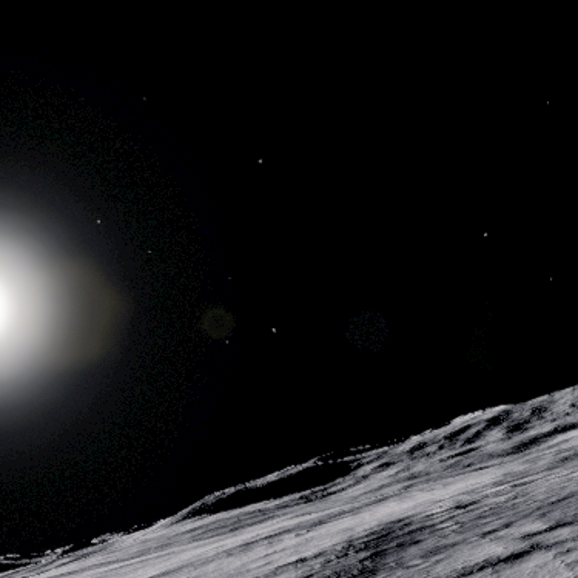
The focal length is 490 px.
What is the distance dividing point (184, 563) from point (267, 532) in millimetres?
7631

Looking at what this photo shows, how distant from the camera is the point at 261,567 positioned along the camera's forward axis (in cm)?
1874

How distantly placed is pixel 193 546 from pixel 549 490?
3941 centimetres

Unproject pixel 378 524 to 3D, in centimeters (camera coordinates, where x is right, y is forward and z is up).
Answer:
(396, 2112, -1072)

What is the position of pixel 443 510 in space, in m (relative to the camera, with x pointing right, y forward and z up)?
(6.34, 19.67, -9.37)

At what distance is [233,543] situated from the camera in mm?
35594

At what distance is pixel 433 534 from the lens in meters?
15.6

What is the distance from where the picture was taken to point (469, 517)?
1655 cm

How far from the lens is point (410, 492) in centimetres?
3574

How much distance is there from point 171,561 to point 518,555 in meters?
31.6

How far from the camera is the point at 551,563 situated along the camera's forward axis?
31.4 feet

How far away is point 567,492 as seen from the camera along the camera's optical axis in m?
15.7

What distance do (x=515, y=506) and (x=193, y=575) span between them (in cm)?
1517

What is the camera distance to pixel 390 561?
13704mm

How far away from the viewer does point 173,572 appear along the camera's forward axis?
26794mm

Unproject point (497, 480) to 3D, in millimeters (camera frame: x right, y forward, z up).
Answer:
(11018, 25499, -10428)
